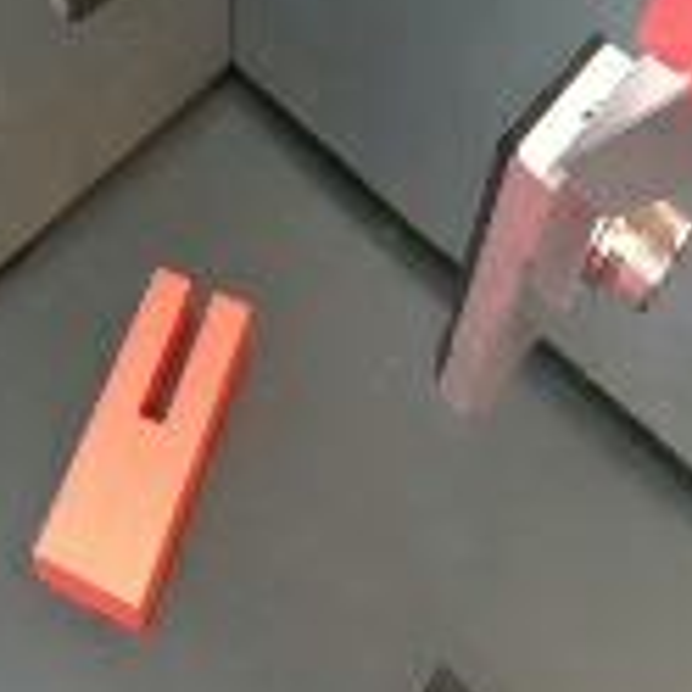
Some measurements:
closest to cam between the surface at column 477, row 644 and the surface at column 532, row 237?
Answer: The surface at column 532, row 237
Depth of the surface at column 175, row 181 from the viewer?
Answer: 0.379 m
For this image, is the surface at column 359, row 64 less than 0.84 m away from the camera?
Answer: Yes
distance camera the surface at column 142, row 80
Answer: 0.373 m
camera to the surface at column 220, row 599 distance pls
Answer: 0.297 m
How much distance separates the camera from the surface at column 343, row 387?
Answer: 0.342 m
